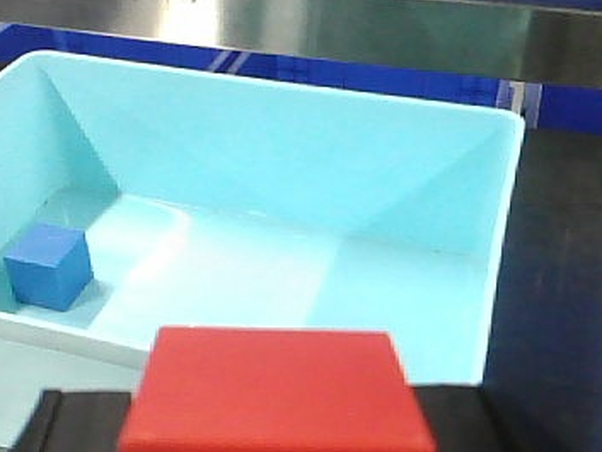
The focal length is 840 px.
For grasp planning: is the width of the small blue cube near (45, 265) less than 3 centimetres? No.
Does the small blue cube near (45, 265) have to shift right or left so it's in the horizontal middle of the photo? Right.
